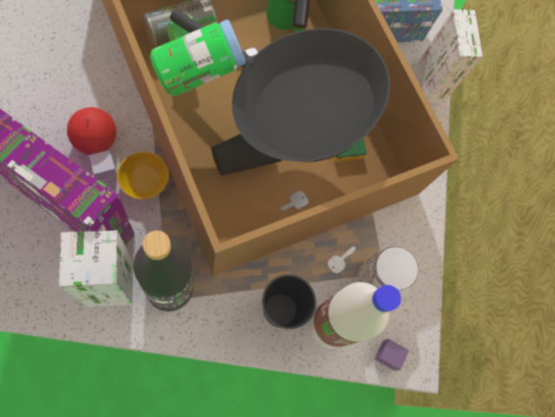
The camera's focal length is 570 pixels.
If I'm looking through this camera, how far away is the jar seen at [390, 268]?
~884 mm
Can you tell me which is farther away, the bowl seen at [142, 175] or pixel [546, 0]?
pixel [546, 0]
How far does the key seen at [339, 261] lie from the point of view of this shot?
~976 mm
